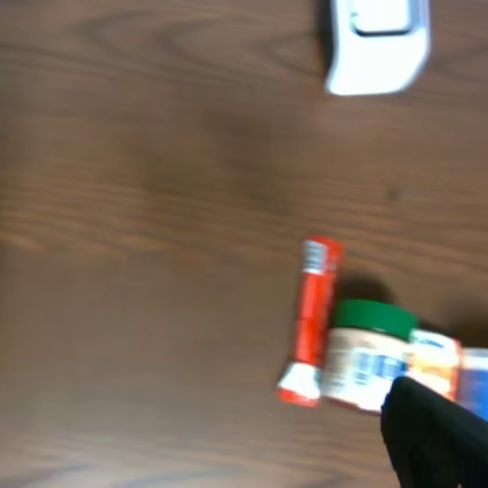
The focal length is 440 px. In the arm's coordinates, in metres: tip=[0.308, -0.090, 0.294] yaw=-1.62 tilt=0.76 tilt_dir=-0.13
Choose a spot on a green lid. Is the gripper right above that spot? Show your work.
Green lid: pixel (362, 313)
Going straight down, the gripper lands at: (158, 385)
Gap right in the picture ≈ 0.162 m
Gap up in the picture ≈ 0.057 m
Picture right, in the arm's axes = (cos(yaw), sin(yaw)) = (cos(-1.62), sin(-1.62)) = (-0.049, -0.999)
Picture up, in the arm's axes = (-sin(yaw), cos(yaw)) = (0.999, -0.049)
Move = gap right × picture right + gap up × picture up = 0.162 × (-0.049, -0.999) + 0.057 × (0.999, -0.049) = (0.049, -0.165) m
Target = tip + move = (0.308, -0.090) + (0.049, -0.165) = (0.357, -0.255) m
Length of the move = √(0.049² + (-0.165)²) = 0.172 m
Lined up (within 0.02 m)? 0.172 ≥ 0.02, so no
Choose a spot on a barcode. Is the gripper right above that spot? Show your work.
Barcode: pixel (313, 248)
Going straight down, the gripper lands at: (158, 385)
Gap right in the picture ≈ 0.145 m
Gap up in the picture ≈ 0.125 m
Picture right, in the arm's axes = (cos(yaw), sin(yaw)) = (cos(-1.62), sin(-1.62)) = (-0.049, -0.999)
Picture up, in the arm's axes = (-sin(yaw), cos(yaw)) = (0.999, -0.049)
Move = gap right × picture right + gap up × picture up = 0.145 × (-0.049, -0.999) + 0.125 × (0.999, -0.049) = (0.118, -0.151) m
Target = tip + move = (0.308, -0.090) + (0.118, -0.151) = (0.426, -0.241) m
Length of the move = √(0.118² + (-0.151)²) = 0.192 m
Lined up (within 0.02 m)? 0.192 ≥ 0.02, so no
